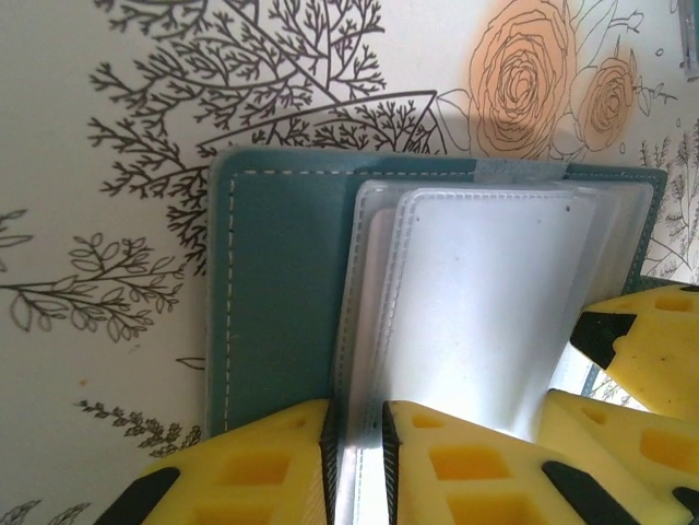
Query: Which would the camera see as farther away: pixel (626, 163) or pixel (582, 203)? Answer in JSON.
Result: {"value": "pixel (626, 163)"}
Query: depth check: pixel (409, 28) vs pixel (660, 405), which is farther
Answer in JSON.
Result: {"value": "pixel (660, 405)"}
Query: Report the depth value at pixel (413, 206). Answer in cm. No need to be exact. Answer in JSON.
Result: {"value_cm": 8}
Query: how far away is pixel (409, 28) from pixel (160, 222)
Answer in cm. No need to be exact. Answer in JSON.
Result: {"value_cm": 6}
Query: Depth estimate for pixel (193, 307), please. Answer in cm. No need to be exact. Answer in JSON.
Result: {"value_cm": 7}
